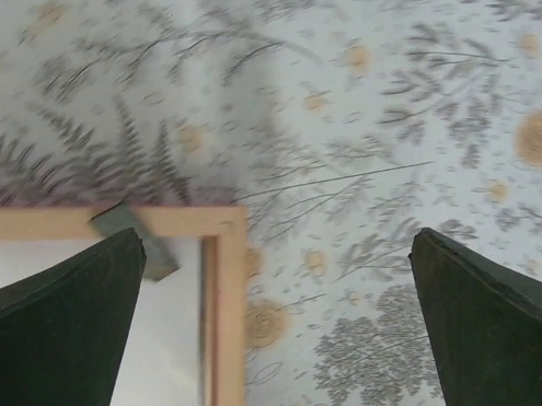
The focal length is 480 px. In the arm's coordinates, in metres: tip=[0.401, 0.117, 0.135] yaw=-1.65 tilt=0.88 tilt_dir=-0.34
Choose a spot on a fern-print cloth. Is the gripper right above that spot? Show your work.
Fern-print cloth: pixel (356, 72)
Spot straight below the gripper: (215, 209)
Offset right in the image ≈ 0.093 m
Offset up in the image ≈ 0.082 m
Image right, in the arm's axes = (cos(yaw), sin(yaw)) = (cos(-1.65), sin(-1.65)) = (-0.079, -0.997)
Image up, in the arm's axes = (-sin(yaw), cos(yaw)) = (0.997, -0.079)
Move = offset right × image right + offset up × image up = 0.093 × (-0.079, -0.997) + 0.082 × (0.997, -0.079) = (0.074, -0.099) m
Target = tip + move = (0.401, 0.117) + (0.074, -0.099) = (0.475, 0.018) m
Length of the move = √(0.074² + (-0.099)²) = 0.124 m
Lined up (within 0.02 m)? 0.124 ≥ 0.02, so no
